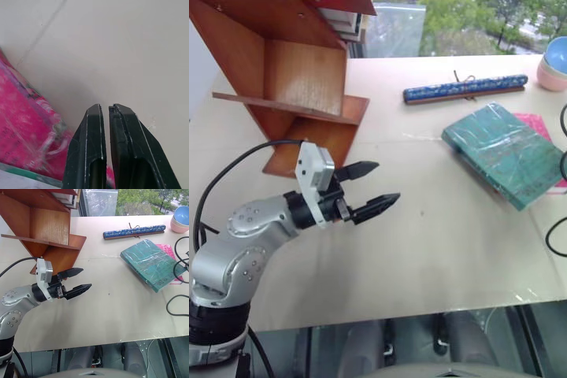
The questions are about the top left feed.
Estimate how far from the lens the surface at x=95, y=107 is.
Around 3 in.

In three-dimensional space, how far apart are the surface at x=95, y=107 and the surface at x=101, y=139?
Just about 1 in.

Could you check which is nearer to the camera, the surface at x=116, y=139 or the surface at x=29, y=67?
The surface at x=116, y=139, I think.

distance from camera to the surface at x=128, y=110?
Around 3 in.

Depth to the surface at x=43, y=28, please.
7 in.

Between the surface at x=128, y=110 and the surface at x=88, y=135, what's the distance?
About 1 in apart.

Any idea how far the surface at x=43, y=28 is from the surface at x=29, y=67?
roughly 2 in

